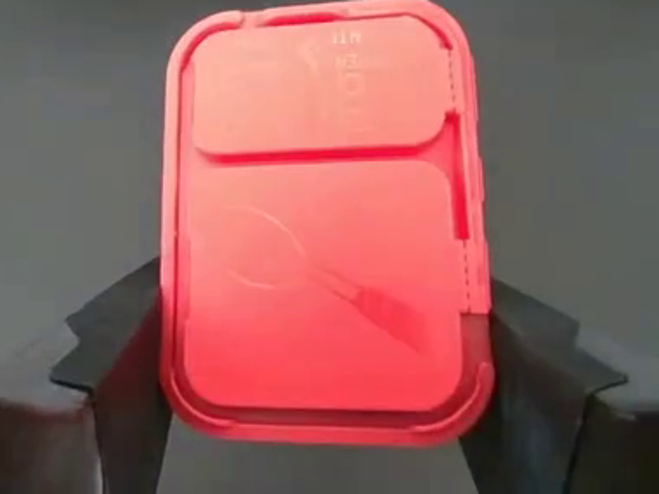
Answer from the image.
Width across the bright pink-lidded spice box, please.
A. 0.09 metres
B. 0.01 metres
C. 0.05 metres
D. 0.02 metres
C
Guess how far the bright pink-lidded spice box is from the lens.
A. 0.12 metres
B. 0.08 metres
B
